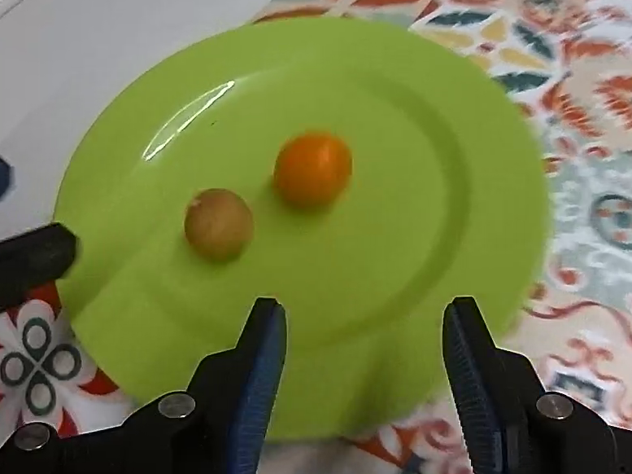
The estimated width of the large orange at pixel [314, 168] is three centimetres.
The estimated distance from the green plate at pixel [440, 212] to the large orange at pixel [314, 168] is six centimetres.
